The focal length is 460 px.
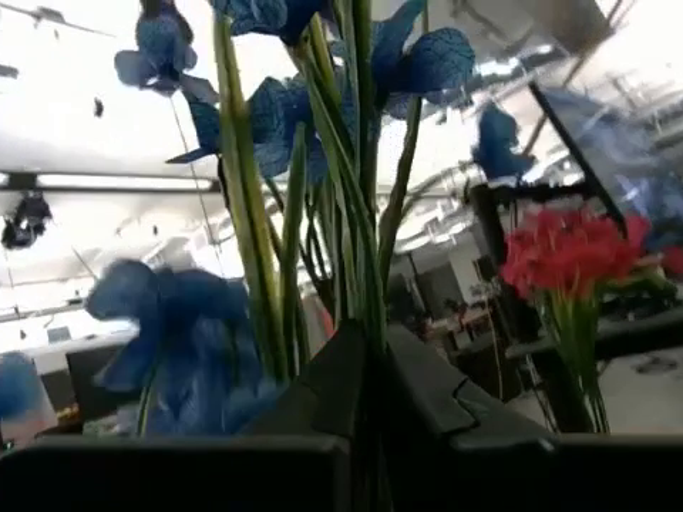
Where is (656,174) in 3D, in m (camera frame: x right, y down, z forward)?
(0.775, -0.202, 1.156)

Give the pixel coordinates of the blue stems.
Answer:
(343, 214)

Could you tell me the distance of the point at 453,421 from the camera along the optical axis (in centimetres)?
6.2

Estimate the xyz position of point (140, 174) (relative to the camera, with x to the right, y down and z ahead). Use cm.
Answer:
(-155.9, -63.3, 350.6)

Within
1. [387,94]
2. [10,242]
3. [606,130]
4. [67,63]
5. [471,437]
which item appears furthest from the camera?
[10,242]

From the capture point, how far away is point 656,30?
3.764 m

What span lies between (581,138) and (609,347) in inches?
16.77

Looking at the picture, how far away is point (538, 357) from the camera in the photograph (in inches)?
40.40

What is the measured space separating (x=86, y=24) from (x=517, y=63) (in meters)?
3.284

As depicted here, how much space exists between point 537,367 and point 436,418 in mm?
1093

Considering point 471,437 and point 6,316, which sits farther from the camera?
point 6,316

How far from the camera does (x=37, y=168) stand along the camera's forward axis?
306.6 centimetres

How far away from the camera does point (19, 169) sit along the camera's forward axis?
2995 mm

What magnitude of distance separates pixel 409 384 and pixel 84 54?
308.9 cm

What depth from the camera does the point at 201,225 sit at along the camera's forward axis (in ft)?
13.127

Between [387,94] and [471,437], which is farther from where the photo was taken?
[387,94]

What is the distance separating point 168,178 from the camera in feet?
11.738

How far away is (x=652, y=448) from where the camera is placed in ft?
0.116
